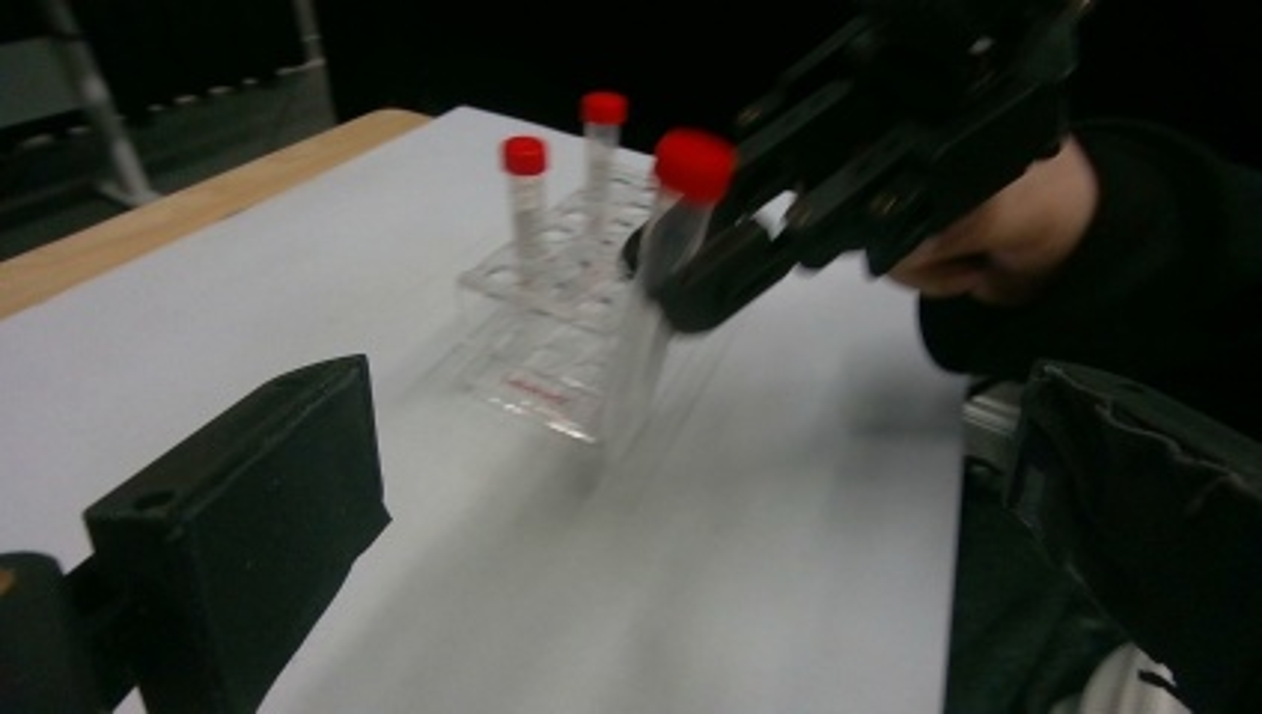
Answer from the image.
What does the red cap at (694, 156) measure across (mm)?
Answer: 21 mm
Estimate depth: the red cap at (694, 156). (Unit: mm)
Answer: 169 mm
